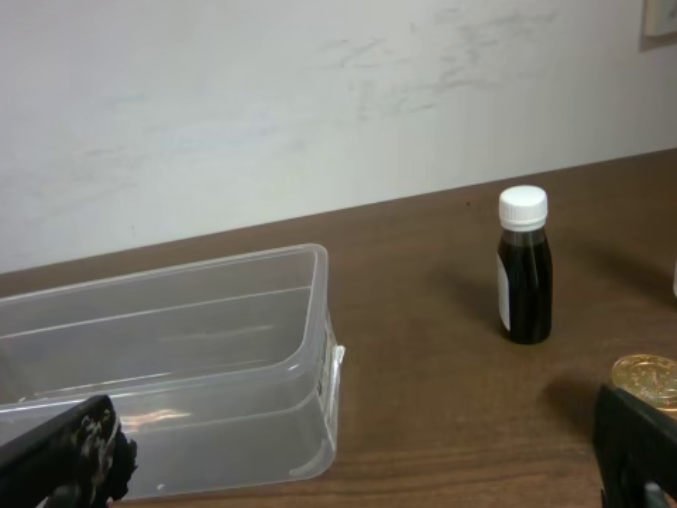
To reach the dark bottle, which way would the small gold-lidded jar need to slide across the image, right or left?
left
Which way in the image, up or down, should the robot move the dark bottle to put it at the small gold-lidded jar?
down
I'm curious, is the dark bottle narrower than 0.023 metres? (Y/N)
N
